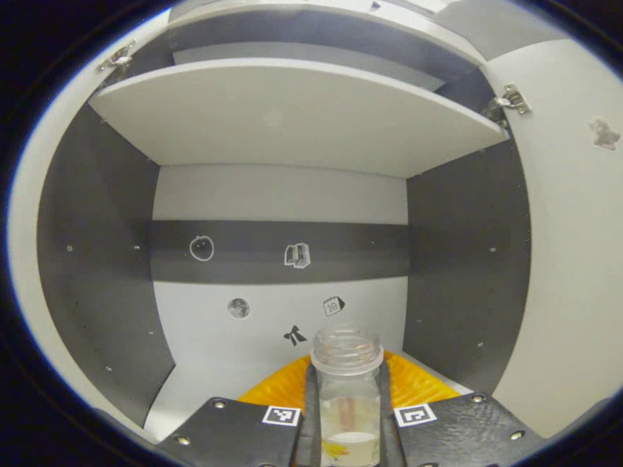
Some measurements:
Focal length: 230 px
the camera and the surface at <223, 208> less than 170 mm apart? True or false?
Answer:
False.
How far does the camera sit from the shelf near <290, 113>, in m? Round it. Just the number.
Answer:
0.23
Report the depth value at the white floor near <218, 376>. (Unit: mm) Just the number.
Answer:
326
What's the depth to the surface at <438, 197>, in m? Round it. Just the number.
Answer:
0.35
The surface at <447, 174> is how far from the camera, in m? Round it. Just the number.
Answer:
0.33
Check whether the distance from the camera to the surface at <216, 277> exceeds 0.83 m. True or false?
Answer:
False.
